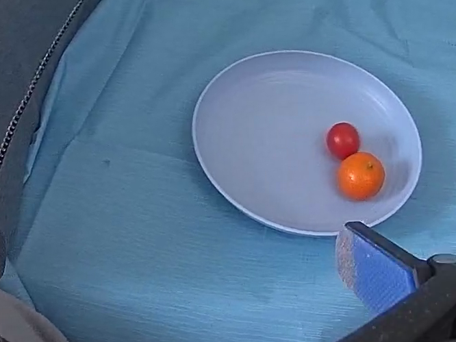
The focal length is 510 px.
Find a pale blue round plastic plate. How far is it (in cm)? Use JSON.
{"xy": [262, 118], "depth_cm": 43.9}
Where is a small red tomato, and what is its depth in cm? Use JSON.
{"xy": [342, 140], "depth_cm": 40.1}
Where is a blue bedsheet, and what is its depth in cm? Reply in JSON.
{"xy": [129, 251], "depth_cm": 36.3}
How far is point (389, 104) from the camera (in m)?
0.43
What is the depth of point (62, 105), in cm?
46.4
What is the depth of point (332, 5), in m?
0.55
